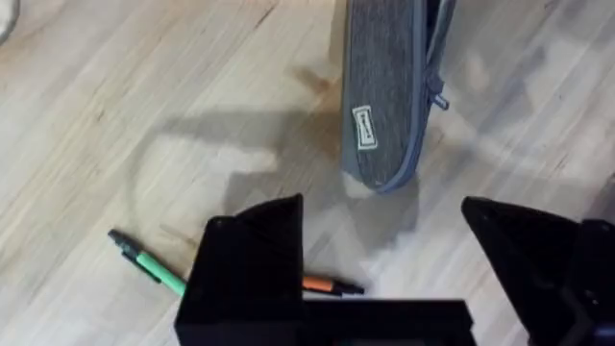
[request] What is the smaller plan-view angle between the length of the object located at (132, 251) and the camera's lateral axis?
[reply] 42 degrees
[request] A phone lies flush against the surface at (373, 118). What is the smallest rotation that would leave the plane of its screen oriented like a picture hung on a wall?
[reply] 19 degrees
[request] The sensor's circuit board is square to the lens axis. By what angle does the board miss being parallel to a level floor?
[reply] 9 degrees
